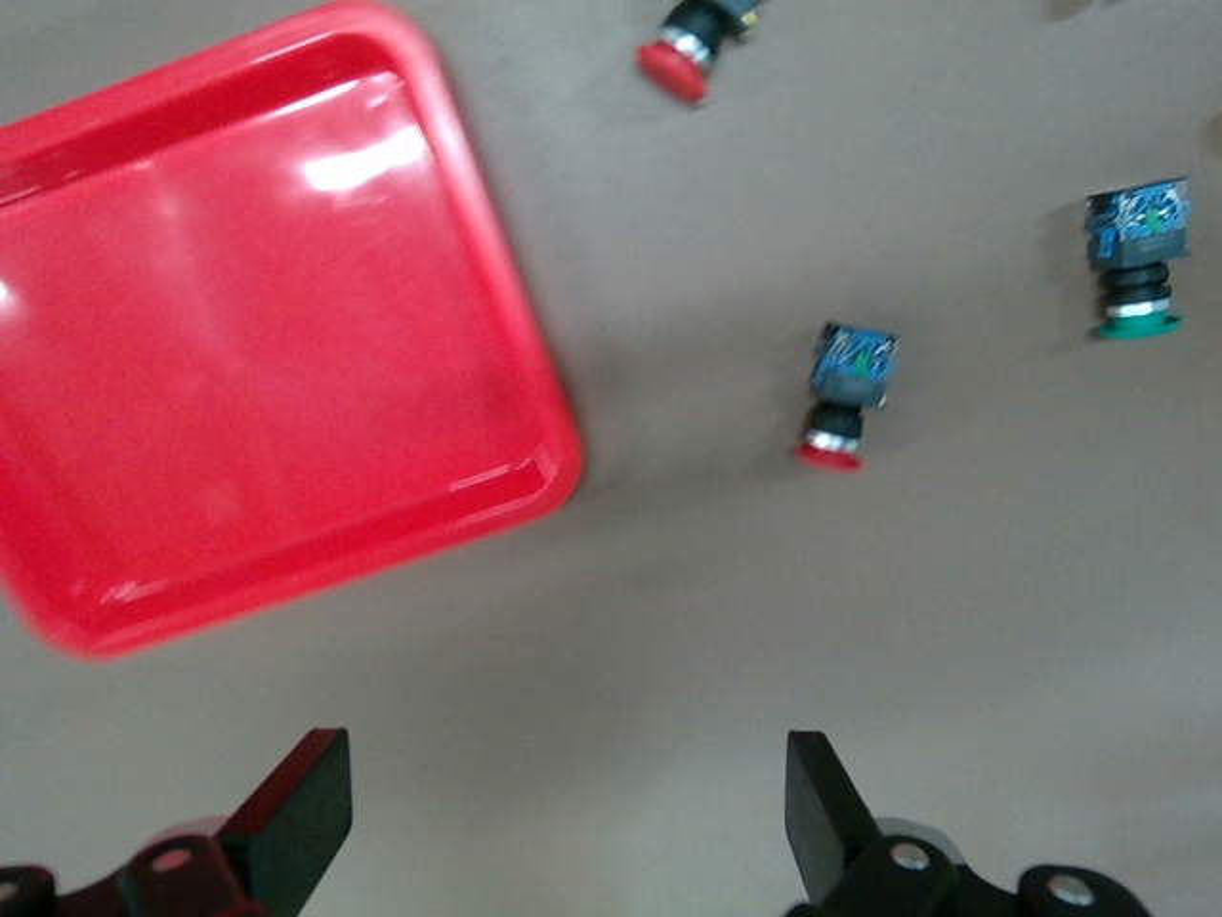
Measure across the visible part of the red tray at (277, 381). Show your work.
True size ≈ 26.2 cm
Edge pixels: (137, 79), (318, 584)
Size in the image = √((318 − 137)² + (584 − 79)²) = 536 px
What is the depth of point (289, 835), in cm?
12.3
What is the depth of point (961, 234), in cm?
39.9
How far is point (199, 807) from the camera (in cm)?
49.9
